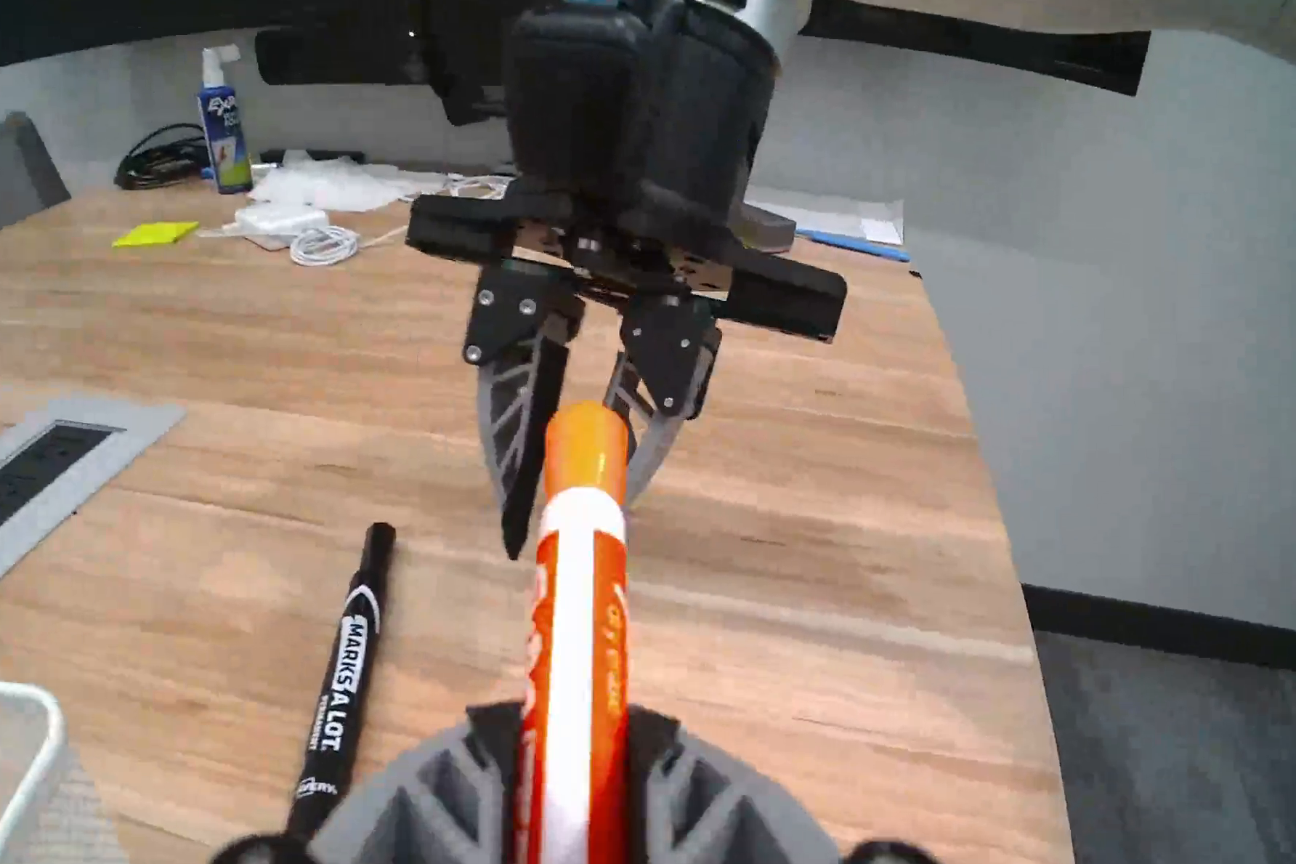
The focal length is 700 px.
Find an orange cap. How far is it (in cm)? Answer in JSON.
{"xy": [585, 441], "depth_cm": 14.5}
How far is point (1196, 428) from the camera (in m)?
1.028
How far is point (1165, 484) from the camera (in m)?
1.102
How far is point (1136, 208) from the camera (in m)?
0.856
